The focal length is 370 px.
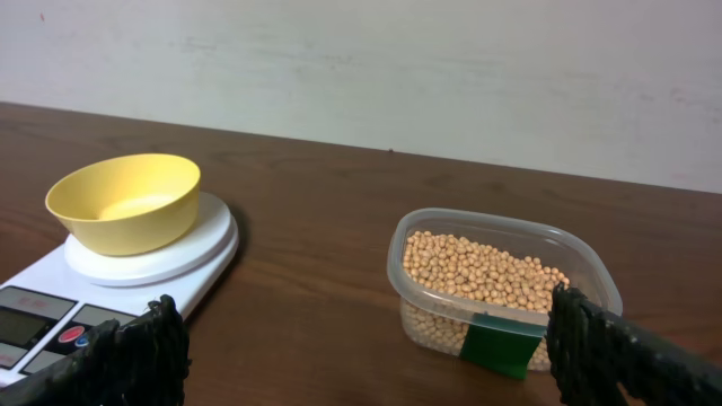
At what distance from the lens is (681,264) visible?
401mm

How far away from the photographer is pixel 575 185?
555 millimetres

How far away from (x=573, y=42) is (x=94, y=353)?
0.60 m

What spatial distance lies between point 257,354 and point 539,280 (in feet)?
0.76

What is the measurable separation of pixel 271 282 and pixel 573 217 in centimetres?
38.8

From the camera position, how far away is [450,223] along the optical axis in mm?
325

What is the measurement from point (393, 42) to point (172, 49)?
36.9 centimetres

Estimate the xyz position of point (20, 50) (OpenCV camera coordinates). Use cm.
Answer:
(-61.2, -27.5, 66.1)

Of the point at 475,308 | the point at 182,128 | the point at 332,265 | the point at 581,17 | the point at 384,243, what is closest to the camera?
the point at 475,308

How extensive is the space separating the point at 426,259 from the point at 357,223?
0.499ft

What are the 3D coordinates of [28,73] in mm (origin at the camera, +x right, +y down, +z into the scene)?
(-618, -240, 683)

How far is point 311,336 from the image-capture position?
0.963ft

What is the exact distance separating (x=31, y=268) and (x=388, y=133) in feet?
1.57

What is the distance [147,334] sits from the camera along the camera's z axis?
0.08m

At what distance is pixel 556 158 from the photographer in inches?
22.73

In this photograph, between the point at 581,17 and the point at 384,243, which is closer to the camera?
the point at 384,243

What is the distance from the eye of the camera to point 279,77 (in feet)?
1.96

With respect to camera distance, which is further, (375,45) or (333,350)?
(375,45)

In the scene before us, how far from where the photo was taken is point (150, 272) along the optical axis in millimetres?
297

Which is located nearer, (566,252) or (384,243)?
(566,252)

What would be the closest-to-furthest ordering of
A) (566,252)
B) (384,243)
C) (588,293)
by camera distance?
(588,293), (566,252), (384,243)

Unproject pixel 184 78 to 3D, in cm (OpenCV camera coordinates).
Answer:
(-29.9, -21.3, 62.8)

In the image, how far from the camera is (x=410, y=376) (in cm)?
26.8
